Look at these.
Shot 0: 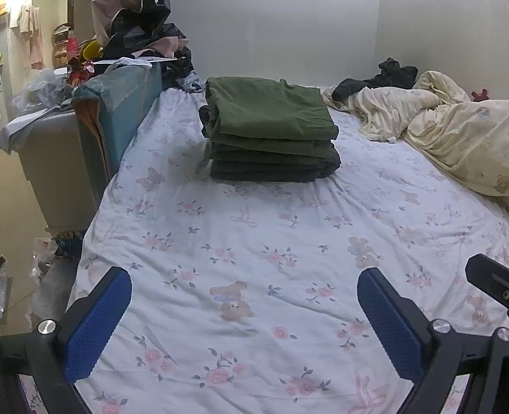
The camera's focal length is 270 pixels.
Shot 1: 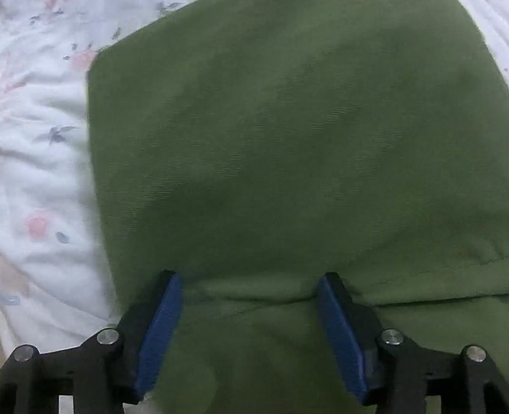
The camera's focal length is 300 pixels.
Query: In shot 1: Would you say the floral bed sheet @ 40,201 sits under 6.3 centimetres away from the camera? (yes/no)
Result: no
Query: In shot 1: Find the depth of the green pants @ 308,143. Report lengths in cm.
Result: That's 11.6 centimetres.
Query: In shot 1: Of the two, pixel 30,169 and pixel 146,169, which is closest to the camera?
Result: The closer one is pixel 146,169.
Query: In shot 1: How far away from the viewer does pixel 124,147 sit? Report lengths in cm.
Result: Roughly 12.5 centimetres.
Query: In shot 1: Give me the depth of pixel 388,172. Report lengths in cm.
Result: It's 11.6 centimetres away.
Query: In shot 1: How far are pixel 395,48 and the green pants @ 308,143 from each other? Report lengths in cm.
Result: roughly 6.5 centimetres
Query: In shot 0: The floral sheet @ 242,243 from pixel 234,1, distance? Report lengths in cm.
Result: Just about 158.7 centimetres.
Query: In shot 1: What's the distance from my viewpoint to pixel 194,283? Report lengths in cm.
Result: The depth is 12.5 centimetres.
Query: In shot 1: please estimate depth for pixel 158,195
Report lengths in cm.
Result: The camera is 12.0 centimetres from pixel 158,195.
